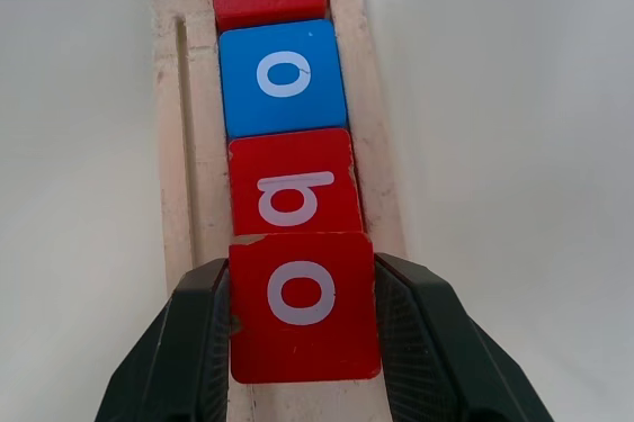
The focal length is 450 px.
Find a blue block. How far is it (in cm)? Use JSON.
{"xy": [282, 84], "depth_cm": 12.3}
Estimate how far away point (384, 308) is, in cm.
8.9
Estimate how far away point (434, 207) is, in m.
0.115
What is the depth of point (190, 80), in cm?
13.1
